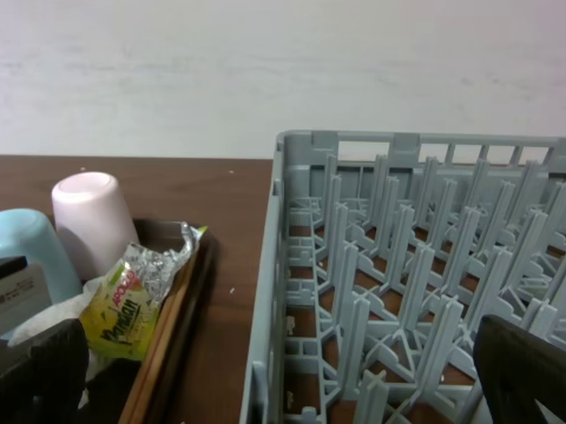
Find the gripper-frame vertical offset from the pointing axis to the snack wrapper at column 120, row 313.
You'd move 5.0 inches down.
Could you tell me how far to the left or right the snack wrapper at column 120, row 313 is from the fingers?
For the snack wrapper at column 120, row 313: 5.0 inches left.
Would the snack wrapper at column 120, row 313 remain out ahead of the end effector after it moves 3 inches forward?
Yes
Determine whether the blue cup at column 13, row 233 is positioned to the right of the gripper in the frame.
No
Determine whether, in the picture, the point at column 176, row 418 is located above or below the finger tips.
The point at column 176, row 418 appears below the finger tips in the picture.
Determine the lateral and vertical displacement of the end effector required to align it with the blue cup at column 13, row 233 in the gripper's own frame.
Go 7.8 inches left and 2.4 inches down.
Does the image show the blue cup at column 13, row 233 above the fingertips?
Yes.
